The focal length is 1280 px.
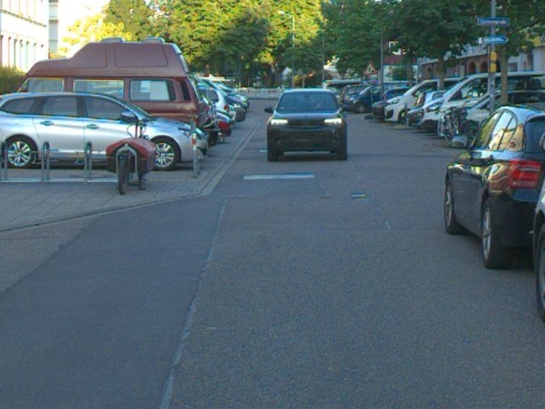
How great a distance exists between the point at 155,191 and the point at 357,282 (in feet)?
33.2

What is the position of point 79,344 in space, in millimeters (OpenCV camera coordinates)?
(-1216, 836, 8253)

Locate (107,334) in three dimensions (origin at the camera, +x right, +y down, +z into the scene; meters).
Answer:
(-1.07, 0.80, 8.53)

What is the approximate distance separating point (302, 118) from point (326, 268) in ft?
54.1

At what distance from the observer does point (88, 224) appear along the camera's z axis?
16093 mm

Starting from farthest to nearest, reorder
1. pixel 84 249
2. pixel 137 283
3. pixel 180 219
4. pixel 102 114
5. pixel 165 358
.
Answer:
1. pixel 102 114
2. pixel 180 219
3. pixel 84 249
4. pixel 137 283
5. pixel 165 358

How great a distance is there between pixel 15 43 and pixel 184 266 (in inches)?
2574

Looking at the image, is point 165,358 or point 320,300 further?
point 320,300

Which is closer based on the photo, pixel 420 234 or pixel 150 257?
pixel 150 257

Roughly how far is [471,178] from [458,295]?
1.44 meters

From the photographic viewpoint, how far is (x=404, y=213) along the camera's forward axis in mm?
16256

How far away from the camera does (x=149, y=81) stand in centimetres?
2748

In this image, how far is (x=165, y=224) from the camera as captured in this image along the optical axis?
15654 mm

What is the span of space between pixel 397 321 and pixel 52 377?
2.51 metres

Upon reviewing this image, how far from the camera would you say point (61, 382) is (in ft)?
23.6

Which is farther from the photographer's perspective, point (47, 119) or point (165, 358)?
point (47, 119)

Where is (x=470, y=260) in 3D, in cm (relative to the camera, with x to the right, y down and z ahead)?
(185, 50, 1195)

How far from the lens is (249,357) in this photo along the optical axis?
7.61 m

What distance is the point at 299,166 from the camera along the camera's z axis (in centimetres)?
2624

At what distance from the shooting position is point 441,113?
40676mm

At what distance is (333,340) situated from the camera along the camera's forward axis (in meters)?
8.11

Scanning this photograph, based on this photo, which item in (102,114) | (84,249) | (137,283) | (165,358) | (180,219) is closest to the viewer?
(165,358)

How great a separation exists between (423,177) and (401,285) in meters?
12.6
